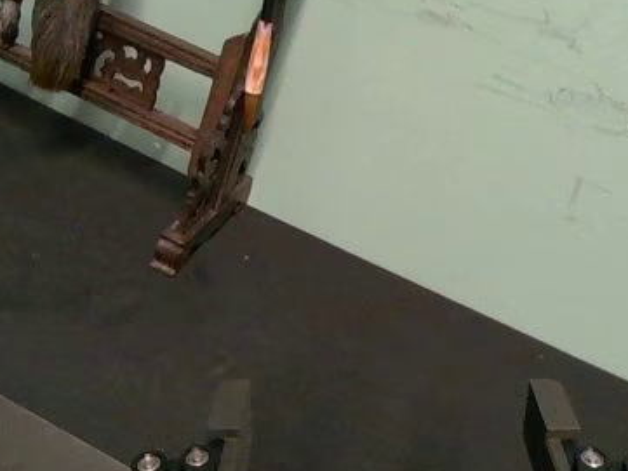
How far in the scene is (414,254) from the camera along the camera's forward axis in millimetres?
429

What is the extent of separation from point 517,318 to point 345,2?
218 mm

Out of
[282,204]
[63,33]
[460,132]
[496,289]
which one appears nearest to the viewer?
[63,33]

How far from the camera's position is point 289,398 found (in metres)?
0.326

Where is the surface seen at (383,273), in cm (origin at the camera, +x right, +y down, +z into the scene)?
(4.4, 2.4, 43.4)

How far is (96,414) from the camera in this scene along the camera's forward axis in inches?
11.33

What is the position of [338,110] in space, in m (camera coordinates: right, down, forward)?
(0.015, -0.076, 0.408)

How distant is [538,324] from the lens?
420mm

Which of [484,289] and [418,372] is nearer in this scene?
[418,372]

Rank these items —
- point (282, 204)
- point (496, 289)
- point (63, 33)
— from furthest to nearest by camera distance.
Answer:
point (282, 204) → point (496, 289) → point (63, 33)

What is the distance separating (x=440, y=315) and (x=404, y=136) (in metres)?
0.111

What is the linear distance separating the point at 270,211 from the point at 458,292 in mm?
132

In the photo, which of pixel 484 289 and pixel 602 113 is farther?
pixel 484 289

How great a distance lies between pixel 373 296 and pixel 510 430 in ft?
0.357

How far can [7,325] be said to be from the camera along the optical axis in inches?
12.26

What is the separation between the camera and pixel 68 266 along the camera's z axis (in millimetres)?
355

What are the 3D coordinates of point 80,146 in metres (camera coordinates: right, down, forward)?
(-0.150, -0.058, 0.449)

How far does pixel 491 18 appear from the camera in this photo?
0.356 meters

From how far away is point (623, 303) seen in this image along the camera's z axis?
15.59 inches

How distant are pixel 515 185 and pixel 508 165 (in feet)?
0.040

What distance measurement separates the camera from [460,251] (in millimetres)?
418

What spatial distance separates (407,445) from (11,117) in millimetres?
324

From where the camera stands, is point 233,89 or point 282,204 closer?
point 233,89
